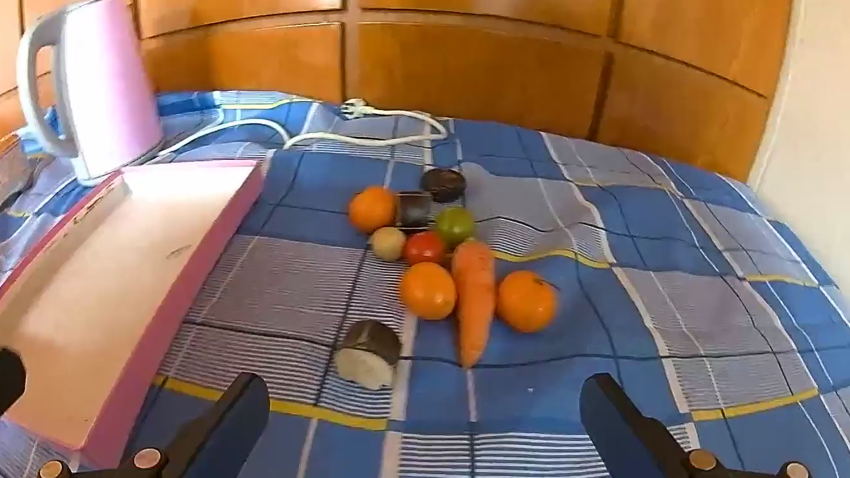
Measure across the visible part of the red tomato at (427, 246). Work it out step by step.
True size ≈ 3.0 cm
Edge pixels: (403, 248), (446, 246)
Size in the image = sqrt((446 - 403)^2 + (248 - 246)^2) = 43 px
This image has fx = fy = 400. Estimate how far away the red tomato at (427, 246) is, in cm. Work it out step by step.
Depth = focal length * true size / size in the image = 400 * 3.0 / 43 = 27.9 cm
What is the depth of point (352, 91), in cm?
54.0
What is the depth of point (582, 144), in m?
0.519
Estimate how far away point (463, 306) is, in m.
0.235
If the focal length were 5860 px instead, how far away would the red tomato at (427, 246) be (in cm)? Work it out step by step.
Depth = focal length * true size / size in the image = 5860 * 3.0 / 43 = 408.8 cm
